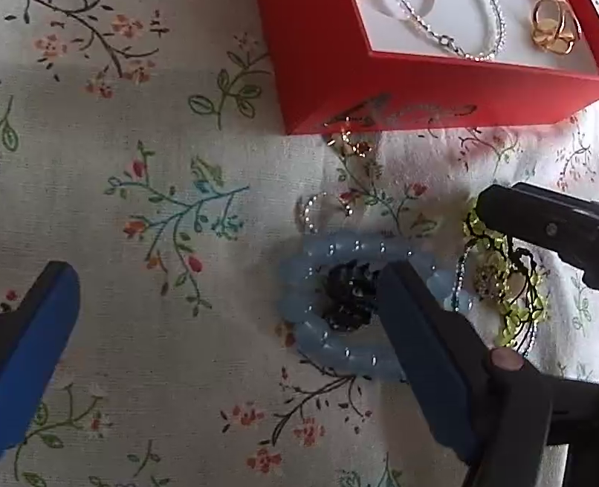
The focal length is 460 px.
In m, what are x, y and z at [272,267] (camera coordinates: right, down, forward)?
(-0.009, 0.008, 0.155)

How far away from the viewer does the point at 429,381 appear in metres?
0.09

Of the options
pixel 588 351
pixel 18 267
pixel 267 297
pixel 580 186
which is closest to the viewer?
pixel 18 267

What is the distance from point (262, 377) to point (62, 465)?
69mm

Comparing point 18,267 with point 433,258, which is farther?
point 433,258

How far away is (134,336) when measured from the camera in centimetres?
12.9

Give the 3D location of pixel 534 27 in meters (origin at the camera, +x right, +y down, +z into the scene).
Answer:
(0.118, -0.095, 0.181)

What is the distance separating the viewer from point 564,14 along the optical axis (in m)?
0.17

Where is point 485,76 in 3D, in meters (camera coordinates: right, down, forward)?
(0.064, -0.052, 0.137)

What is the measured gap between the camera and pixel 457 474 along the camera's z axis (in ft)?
0.55

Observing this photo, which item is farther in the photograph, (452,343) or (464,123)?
(464,123)

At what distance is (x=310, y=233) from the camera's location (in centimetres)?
16.3

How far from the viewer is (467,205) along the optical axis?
0.18 m

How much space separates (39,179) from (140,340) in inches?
2.28

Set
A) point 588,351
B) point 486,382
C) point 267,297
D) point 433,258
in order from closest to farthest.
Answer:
1. point 486,382
2. point 267,297
3. point 433,258
4. point 588,351

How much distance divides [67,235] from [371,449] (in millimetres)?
129

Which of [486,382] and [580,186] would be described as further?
[580,186]

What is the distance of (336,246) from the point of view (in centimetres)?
16.5

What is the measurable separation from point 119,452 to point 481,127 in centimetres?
19.9

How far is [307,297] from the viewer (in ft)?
0.52

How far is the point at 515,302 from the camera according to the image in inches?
7.38

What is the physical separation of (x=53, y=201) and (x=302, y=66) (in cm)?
9.1
